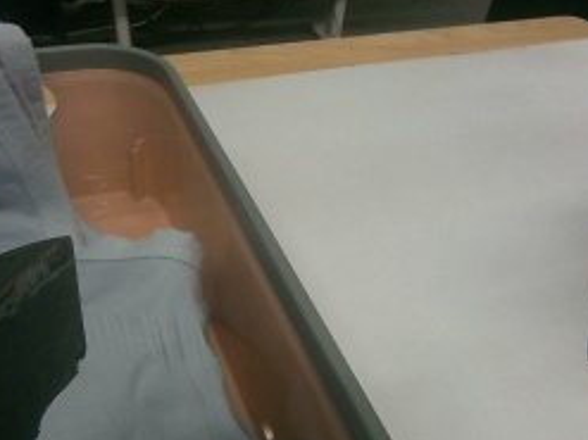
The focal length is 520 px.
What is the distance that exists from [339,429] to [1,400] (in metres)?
0.090

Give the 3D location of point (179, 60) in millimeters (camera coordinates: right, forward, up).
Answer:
(-107, 489, 149)

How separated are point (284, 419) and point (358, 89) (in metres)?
0.322

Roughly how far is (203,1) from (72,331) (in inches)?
88.39

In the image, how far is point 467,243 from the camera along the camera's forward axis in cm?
30.8

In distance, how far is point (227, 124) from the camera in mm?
378

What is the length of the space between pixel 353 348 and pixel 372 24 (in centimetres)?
207.9

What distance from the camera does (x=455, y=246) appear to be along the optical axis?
30.6 cm

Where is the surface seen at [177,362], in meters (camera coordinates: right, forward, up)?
(-0.039, 0.168, -0.047)

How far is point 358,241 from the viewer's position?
0.300 metres

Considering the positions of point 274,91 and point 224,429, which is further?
point 274,91

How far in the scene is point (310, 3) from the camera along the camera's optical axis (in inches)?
86.28

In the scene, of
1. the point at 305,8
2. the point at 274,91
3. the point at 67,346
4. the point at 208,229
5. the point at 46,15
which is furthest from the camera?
the point at 305,8

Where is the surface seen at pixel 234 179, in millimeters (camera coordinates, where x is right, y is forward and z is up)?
(-22, 189, 15)

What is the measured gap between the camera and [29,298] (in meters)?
0.071

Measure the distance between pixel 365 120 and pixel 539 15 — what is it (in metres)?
1.354

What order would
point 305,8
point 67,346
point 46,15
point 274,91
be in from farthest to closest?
point 305,8 → point 46,15 → point 274,91 → point 67,346

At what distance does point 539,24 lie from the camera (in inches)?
25.48

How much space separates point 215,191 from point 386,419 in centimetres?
12.2

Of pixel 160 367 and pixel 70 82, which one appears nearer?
pixel 160 367

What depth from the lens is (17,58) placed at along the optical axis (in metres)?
0.227

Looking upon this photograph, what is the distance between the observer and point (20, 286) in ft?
0.229

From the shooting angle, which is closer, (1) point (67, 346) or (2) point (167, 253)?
(1) point (67, 346)
